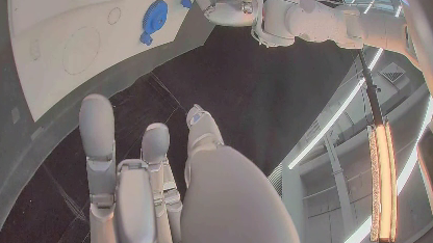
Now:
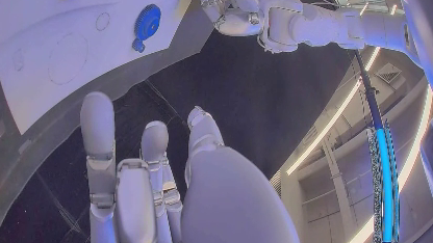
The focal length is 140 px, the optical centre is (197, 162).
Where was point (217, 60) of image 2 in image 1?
[220, 54]
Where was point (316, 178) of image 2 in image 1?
[318, 174]
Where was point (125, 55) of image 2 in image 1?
[133, 48]
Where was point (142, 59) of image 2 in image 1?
[148, 52]
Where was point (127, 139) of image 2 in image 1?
[131, 130]
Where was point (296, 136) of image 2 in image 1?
[297, 131]
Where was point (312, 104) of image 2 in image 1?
[314, 99]
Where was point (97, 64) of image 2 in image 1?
[107, 56]
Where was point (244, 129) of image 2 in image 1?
[246, 122]
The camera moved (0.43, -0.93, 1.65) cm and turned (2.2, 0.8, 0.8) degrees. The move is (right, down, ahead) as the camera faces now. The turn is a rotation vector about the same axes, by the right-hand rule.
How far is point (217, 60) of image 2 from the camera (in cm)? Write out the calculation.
Same point in image 1: (220, 54)
Lens distortion: too large to triangulate
Depth ≈ 84.3 cm
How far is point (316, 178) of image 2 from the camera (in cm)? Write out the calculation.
Same point in image 1: (318, 174)
Lens distortion: too large to triangulate
Depth ≈ 218.9 cm
